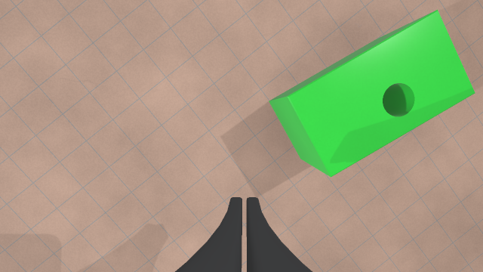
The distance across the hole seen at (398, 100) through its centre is 0.014 m.
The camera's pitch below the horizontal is 84 degrees.
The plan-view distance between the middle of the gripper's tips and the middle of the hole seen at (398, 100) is 0.077 m.
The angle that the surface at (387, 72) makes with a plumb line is 90 degrees.
